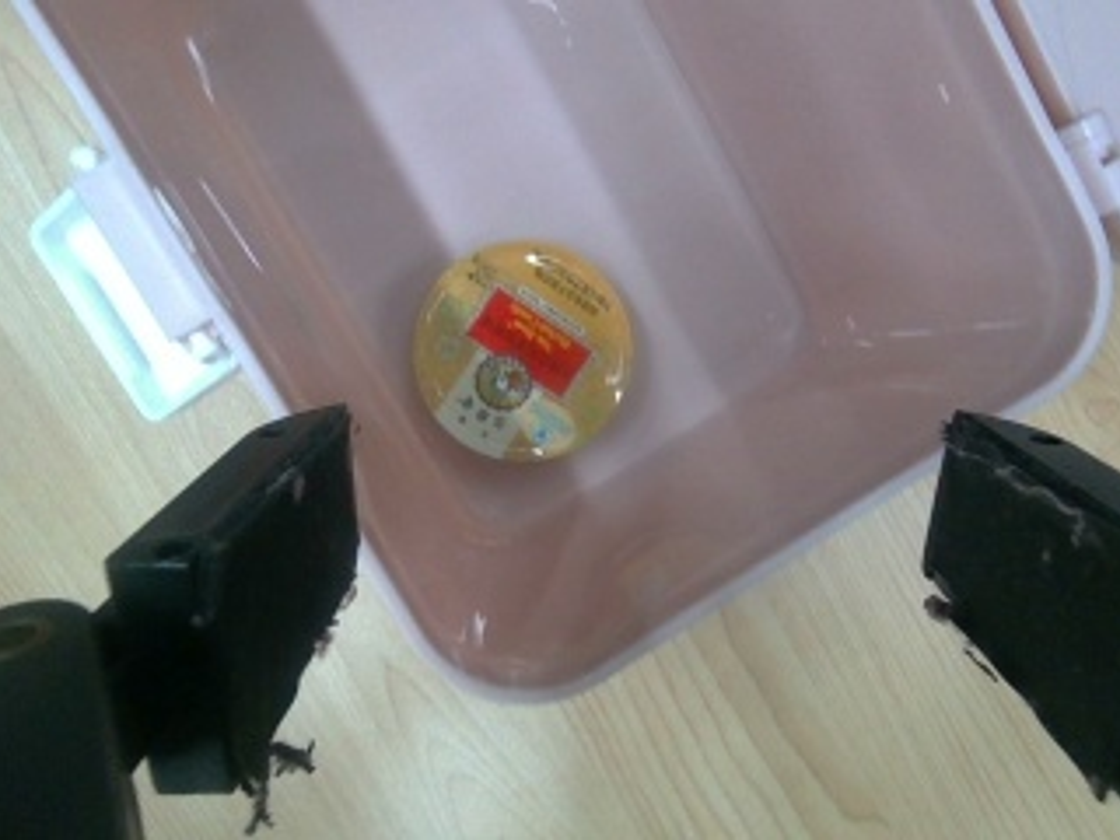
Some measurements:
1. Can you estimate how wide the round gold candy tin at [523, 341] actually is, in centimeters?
6.9
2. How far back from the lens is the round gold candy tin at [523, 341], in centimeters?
24.1
